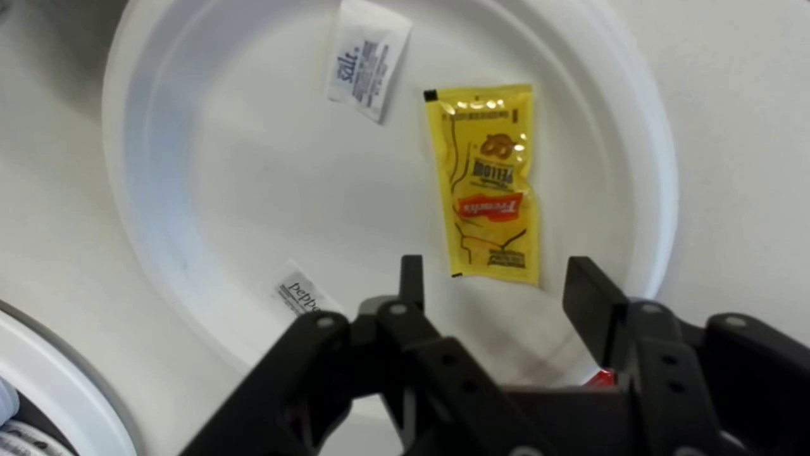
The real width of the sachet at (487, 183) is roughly 1.4 inches.
